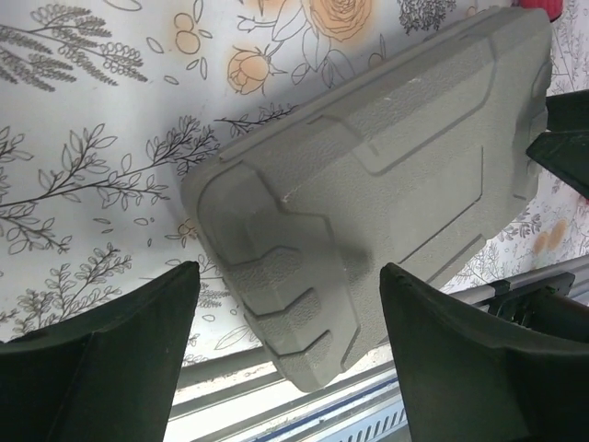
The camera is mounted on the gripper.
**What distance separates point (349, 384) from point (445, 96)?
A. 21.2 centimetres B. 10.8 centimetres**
A. 21.2 centimetres

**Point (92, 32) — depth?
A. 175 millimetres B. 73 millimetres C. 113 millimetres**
C. 113 millimetres

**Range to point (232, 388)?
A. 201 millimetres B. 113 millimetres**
A. 201 millimetres

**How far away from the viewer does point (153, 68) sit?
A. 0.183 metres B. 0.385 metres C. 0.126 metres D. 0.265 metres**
C. 0.126 metres

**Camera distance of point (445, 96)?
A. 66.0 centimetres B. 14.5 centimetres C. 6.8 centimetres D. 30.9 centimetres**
B. 14.5 centimetres

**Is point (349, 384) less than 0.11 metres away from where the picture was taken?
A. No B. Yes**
A. No

